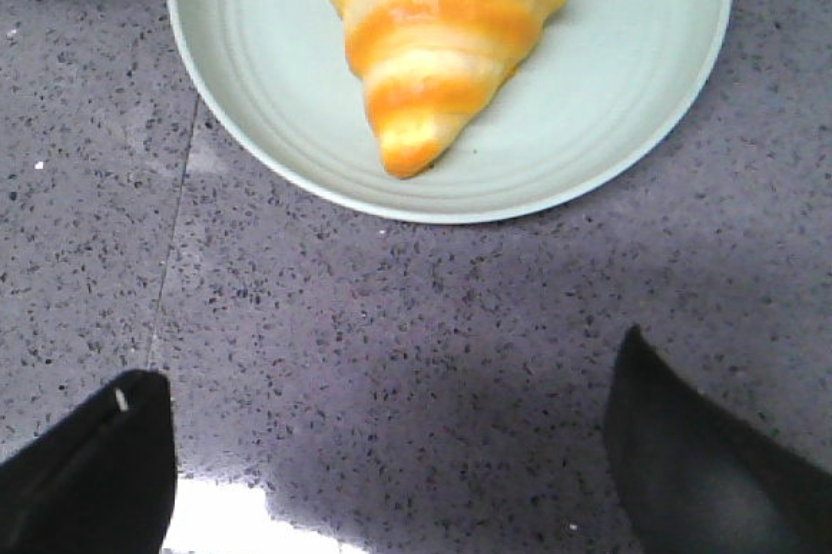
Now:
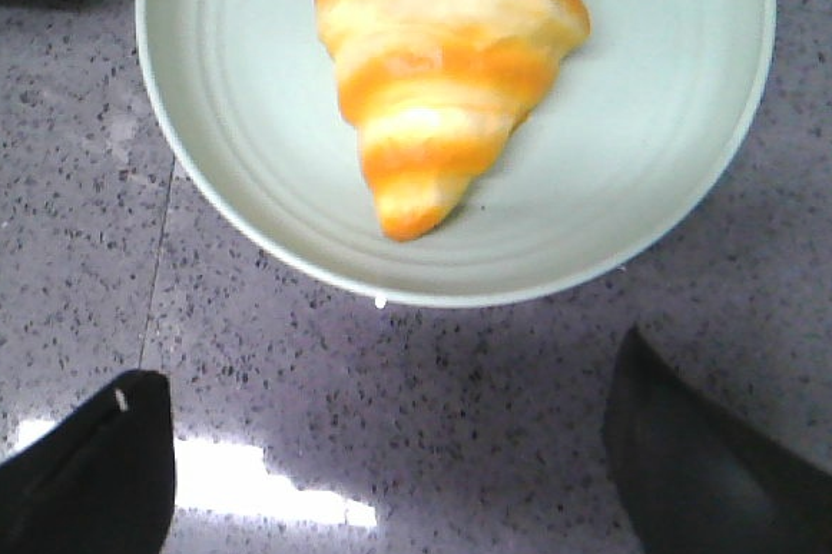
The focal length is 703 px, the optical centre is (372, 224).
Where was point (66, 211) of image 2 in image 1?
[97, 155]
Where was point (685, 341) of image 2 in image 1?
[659, 270]
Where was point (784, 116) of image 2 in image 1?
[745, 76]
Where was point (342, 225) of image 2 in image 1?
[348, 164]
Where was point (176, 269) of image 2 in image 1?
[196, 207]
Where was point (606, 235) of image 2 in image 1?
[585, 167]
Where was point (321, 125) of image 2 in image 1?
[329, 80]
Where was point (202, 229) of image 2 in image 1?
[220, 172]
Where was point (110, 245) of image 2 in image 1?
[136, 185]
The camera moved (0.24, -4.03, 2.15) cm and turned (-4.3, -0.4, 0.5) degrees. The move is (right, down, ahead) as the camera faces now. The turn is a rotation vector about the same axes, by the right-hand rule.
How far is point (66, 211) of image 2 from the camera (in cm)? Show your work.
Same point in image 1: (97, 155)
Lens distortion: small
Without the rotation = (97, 155) rotated by (4.3, 0.4, -0.5) degrees = (99, 104)
Shift in y = 104 - 211 = -107 px
Pixels from centre = 104 - 224 = -120 px
Depth = (focal length · move down - pixels from centre · move ahead) / shift = (703 · (-4.03) - (-120) · 2.15) / (-107) = (-2833.09 - (-258)) / (-107) = -2575.09 / (-107) = 24.1 cm
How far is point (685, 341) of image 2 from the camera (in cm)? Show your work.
Same point in image 1: (659, 270)
Lens distortion: small
Without the rotation = (659, 270) rotated by (4.3, 0.4, -0.5) degrees = (664, 215)
Shift in y = 215 - 341 = -126 px
Pixels from centre = 215 - 224 = -9 px
Depth = (focal length · move down - pixels from centre · move ahead) / shift = (703 · (-4.03) - (-9) · 2.15) / (-126) = (-2833.09 - (-19.35)) / (-126) = -2813.74 / (-126) = 22.3 cm
